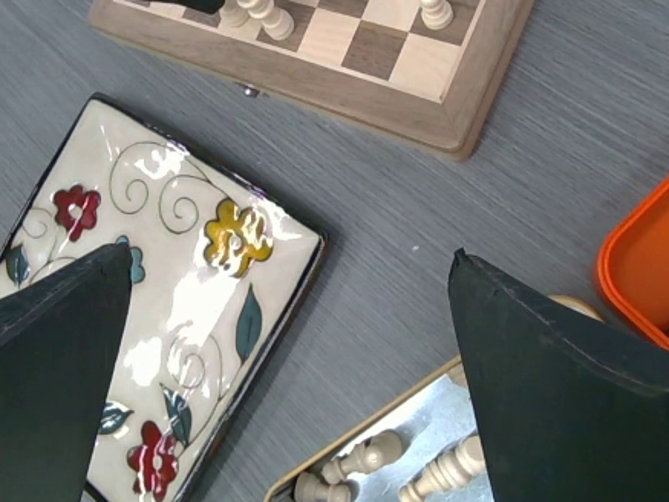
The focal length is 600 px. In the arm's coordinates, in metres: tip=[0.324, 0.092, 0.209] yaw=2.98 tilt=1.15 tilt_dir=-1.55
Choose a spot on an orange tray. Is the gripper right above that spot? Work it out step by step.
Orange tray: at (665, 267)
Spot straight below the gripper: (426, 302)
Offset right in the picture ≈ 0.115 m
Offset up in the picture ≈ 0.014 m
Picture right, in the arm's axes = (cos(yaw), sin(yaw)) = (cos(2.98), sin(2.98)) = (-0.987, 0.161)
Picture up, in the arm's axes = (-sin(yaw), cos(yaw)) = (-0.161, -0.987)
Move = offset right · picture right + offset up · picture up = 0.115 · (-0.987, 0.161) + 0.014 · (-0.161, -0.987) = (-0.116, 0.005) m
Goal = tip + move = (0.324, 0.092) + (-0.116, 0.005) = (0.208, 0.097) m
Distance to move = √((-0.116)² + 0.005²) = 0.116 m
Lined up (within 0.02 m)? 0.116 ≥ 0.02, so no
